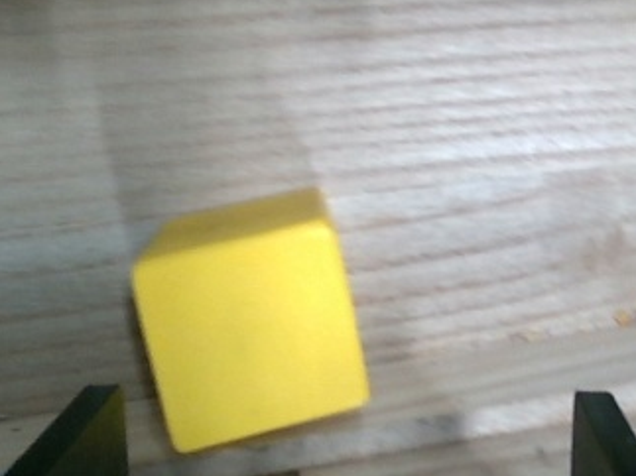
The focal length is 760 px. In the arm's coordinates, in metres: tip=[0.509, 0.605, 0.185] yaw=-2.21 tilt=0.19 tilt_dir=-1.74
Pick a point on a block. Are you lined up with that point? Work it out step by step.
Block: pixel (249, 317)
Where the gripper would land: (345, 370)
Offset right in the image ≈ -0.023 m
Offset up in the image ≈ 0.014 m
Image right, in the arm's axes = (cos(yaw), sin(yaw)) = (cos(-2.21), sin(-2.21)) = (-0.597, -0.803)
Image up, in the arm's axes = (-sin(yaw), cos(yaw)) = (0.803, -0.597)
Move = offset right × image right + offset up × image up = -0.023 × (-0.597, -0.803) + 0.014 × (0.803, -0.597) = (0.025, 0.010) m
Target = tip + move = (0.509, 0.605) + (0.025, 0.010) = (0.534, 0.615) m
Length of the move = √(0.025² + 0.010²) = 0.027 m
Lined up (within 0.02 m)? 0.027 ≥ 0.02, so no
